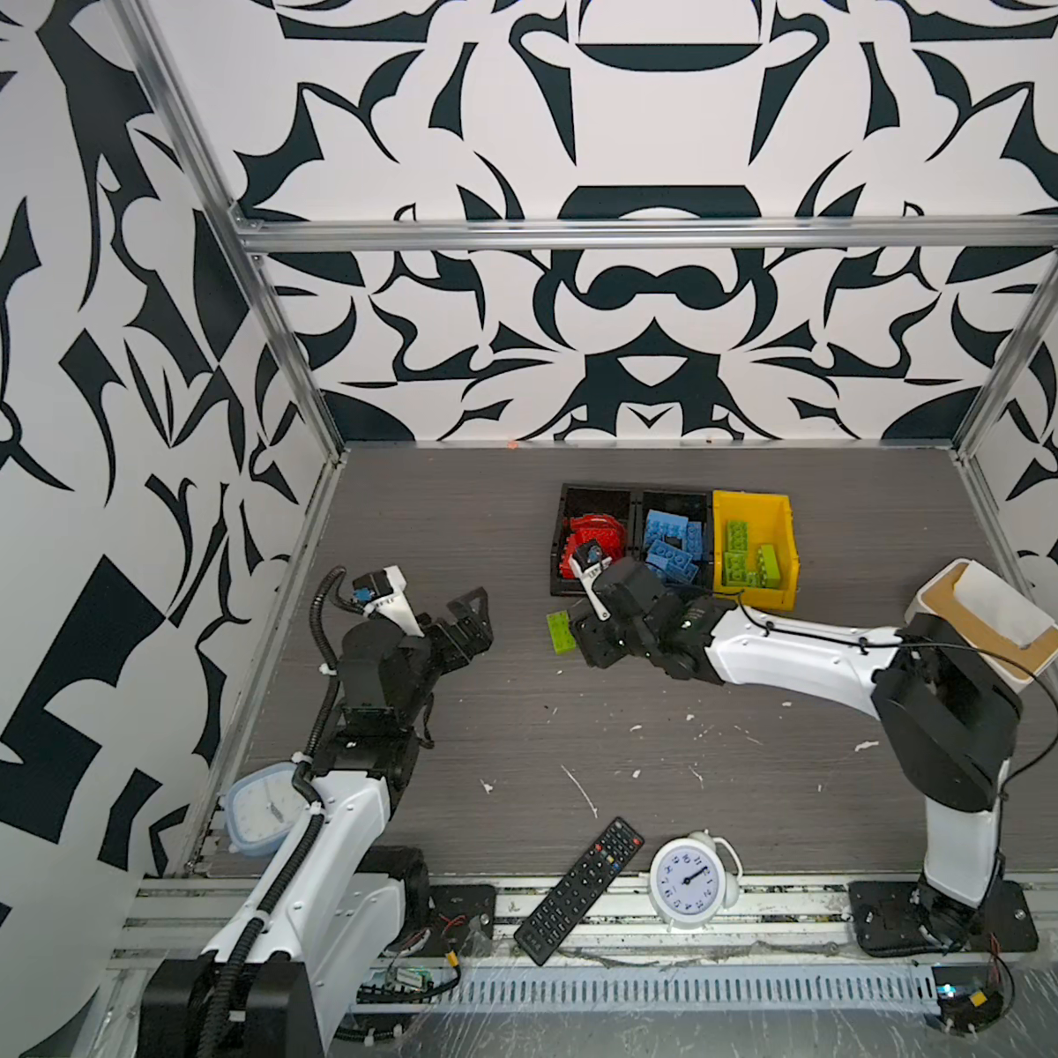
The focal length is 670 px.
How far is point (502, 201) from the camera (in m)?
0.94
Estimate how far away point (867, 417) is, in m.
1.25
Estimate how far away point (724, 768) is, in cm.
87.5
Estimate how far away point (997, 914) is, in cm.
75.6
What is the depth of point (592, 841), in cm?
80.6
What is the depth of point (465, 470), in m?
1.25
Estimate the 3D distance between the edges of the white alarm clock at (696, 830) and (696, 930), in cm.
10.0
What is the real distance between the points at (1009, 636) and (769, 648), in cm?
54.1
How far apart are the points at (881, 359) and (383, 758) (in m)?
1.00
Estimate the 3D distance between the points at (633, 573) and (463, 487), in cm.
62.8
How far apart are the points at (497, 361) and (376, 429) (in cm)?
29.4
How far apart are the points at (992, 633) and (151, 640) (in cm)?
109.4
